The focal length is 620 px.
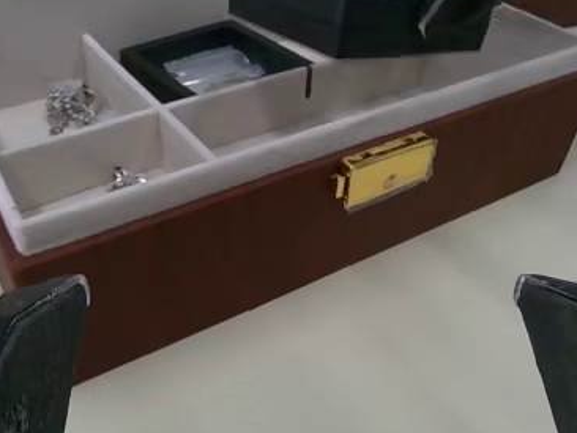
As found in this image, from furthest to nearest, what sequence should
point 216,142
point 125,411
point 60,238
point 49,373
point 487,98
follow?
point 216,142
point 487,98
point 125,411
point 60,238
point 49,373

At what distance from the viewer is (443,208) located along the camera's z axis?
8.86 inches

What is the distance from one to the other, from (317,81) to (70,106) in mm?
110

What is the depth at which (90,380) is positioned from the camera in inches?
6.79

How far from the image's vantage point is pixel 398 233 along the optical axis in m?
0.218

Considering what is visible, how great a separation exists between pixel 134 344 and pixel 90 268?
0.035 metres

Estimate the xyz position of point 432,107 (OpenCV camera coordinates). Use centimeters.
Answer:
(4.4, -3.3, 19.4)

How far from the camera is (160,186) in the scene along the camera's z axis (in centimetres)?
15.0

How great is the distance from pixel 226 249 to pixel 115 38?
163 millimetres

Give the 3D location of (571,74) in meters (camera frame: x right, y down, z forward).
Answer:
(0.101, -0.051, 0.229)

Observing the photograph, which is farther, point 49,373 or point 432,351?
point 432,351

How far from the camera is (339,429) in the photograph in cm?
16.7

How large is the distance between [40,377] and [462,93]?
161 mm

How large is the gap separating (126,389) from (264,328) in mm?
46

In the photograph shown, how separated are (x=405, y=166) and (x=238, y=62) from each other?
0.144m

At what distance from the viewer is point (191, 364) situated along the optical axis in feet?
0.590

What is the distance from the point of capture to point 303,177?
0.172 metres

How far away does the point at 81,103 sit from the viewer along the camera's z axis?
0.906 feet

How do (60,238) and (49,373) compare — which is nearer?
(49,373)

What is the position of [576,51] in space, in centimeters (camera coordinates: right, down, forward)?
(10.1, -5.8, 22.6)

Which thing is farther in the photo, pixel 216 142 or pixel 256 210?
pixel 216 142

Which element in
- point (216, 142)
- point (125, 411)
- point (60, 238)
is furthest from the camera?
point (216, 142)

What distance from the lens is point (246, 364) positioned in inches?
7.16
